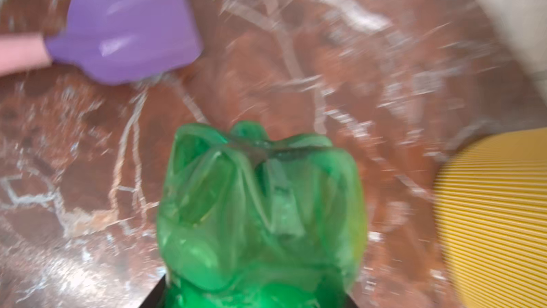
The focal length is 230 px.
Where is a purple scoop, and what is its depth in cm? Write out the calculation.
Location: (129, 36)
Opposite edges: (47, 49), (188, 5)
Apparent size = √((188 - 47)² + (49 - 5)²) = 148 px
Physical size ≈ 10.1 cm
Depth = focal length · physical size / apparent size = 230 · 10.1 / 148 = 15.7 cm
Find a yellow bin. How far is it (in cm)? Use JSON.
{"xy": [507, 183], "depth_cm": 22.9}
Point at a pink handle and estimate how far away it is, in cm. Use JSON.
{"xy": [26, 53], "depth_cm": 15.0}
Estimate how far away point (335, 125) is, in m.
0.241
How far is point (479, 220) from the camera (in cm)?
24.6
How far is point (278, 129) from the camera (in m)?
0.220
